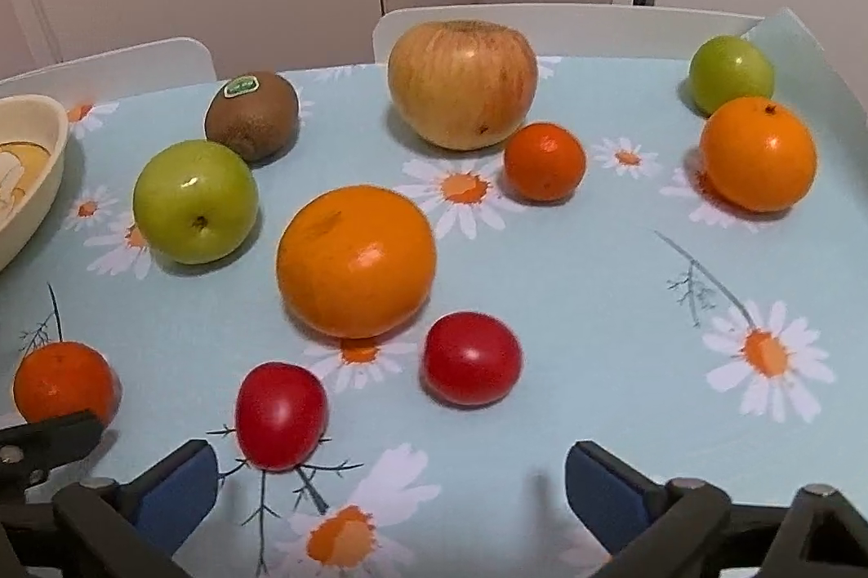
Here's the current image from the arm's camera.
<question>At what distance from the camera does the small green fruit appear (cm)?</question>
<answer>28.8cm</answer>
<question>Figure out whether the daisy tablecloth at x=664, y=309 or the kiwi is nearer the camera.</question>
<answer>the daisy tablecloth</answer>
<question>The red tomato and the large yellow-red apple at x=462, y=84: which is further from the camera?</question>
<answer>the large yellow-red apple</answer>
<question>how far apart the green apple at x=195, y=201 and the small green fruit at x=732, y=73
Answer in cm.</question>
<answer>29.2cm</answer>
